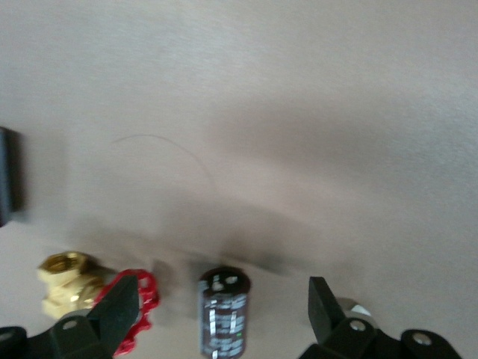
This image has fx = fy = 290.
[request] Is the brass valve within 3.8cm of the gripper's line of approach?
[reply] No.
[request] Camera distance of the brass valve?
[reply] 17.3cm.
[request] How far away from the fingertips is the capacitor?
[reply] 1.4cm.
